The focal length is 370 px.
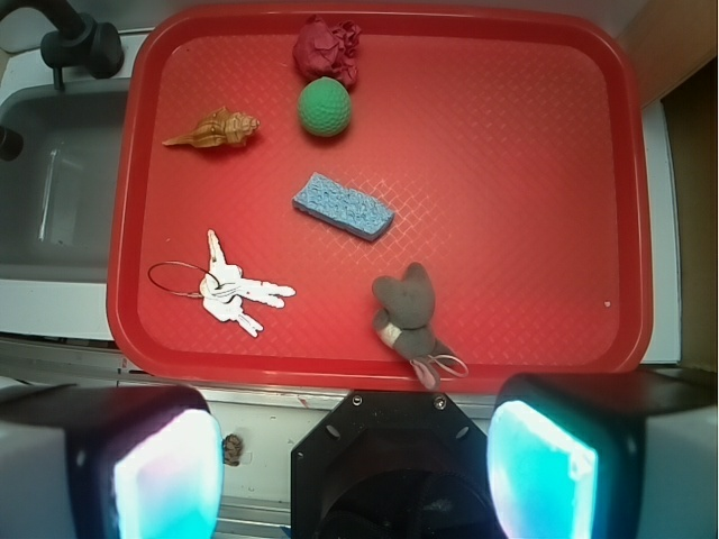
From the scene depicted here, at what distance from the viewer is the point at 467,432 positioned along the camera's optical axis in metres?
0.256

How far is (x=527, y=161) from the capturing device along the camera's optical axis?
0.287 meters

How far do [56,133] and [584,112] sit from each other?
0.465 metres

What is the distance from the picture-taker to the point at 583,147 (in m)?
0.286

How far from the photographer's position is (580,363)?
273mm

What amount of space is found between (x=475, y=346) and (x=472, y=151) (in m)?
0.152

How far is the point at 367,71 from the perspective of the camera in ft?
0.979

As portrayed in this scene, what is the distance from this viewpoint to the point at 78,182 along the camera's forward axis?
0.319 meters

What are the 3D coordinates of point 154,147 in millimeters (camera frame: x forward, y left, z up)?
(302, 156, 106)

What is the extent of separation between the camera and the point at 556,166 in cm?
28.6

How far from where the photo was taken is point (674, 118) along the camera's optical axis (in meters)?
0.280

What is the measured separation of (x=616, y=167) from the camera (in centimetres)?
28.2

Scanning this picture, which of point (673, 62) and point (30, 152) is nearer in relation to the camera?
point (673, 62)

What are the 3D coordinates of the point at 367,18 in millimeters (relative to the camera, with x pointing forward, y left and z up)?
(289, -21, 208)

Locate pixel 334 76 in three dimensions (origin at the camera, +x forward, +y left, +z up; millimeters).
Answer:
(279, 6, 152)

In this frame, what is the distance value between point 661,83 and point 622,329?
7.75 inches

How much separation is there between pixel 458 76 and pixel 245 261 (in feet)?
0.749

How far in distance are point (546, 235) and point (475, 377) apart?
12.3 centimetres

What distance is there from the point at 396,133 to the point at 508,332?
178 millimetres
